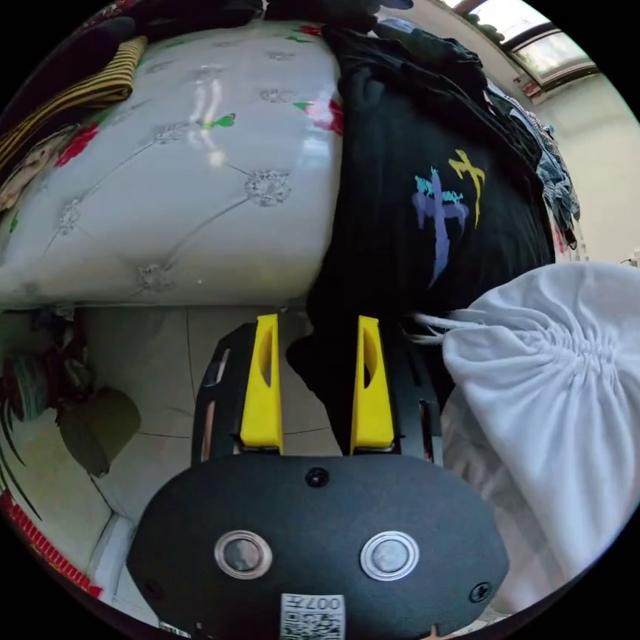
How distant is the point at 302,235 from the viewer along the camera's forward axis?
0.14 metres

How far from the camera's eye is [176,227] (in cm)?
11.2

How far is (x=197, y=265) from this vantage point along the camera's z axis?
0.13m

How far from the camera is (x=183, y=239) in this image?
11.7 cm
